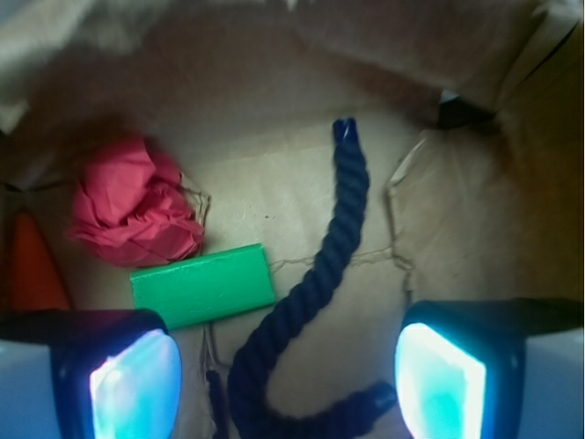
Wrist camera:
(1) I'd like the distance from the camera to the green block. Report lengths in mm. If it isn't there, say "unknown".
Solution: 137 millimeters.
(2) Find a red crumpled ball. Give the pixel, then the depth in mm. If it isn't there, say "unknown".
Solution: (133, 207), 116 millimeters
